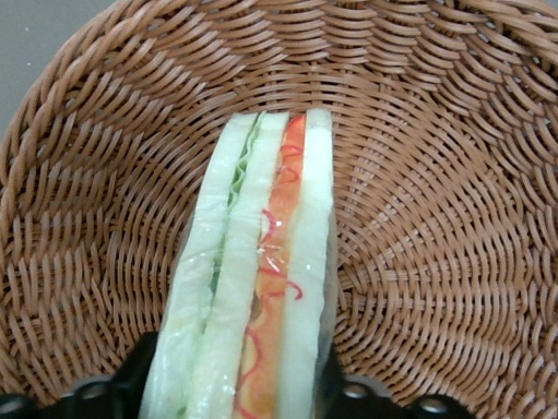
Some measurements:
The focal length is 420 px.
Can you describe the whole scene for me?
A round brown wicker basket fills most of the view, with a bit of grey surface showing at the top left corner. In it is a sandwich in clear wrapping, with white bread and green and orange-red fillings. Black gripper parts reach in from the bottom edge on either side of the sandwich.
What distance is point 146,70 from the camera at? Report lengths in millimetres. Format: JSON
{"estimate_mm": 181}
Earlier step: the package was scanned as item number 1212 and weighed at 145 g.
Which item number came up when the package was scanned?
The item number was 1212.
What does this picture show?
It shows a wrapped sandwich in a brown woven basket, with black gripper parts at the bottom edge.
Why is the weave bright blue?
It isn't blue; it's brown.
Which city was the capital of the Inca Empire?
Cusco was the capital of the Inca Empire.
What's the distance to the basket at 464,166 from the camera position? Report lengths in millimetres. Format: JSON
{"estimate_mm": 203}
